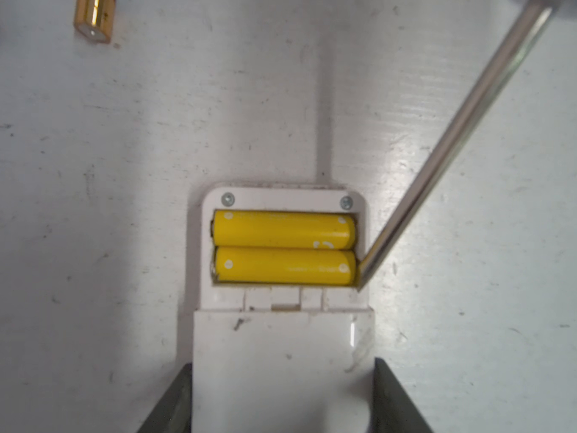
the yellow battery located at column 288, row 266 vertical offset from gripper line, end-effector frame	Up 4 cm.
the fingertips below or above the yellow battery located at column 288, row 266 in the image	Below.
